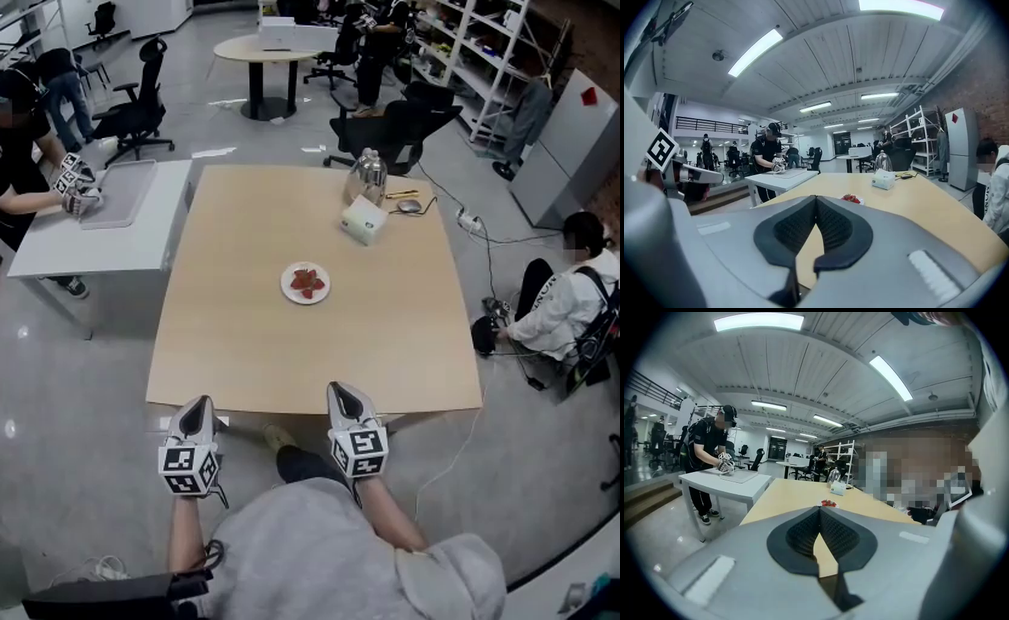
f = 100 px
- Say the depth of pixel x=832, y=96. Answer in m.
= 3.06
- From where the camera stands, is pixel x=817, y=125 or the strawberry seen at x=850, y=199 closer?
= strawberry seen at x=850, y=199
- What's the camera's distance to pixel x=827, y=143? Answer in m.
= 5.10
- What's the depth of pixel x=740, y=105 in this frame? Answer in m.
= 2.49
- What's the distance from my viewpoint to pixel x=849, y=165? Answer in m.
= 2.84
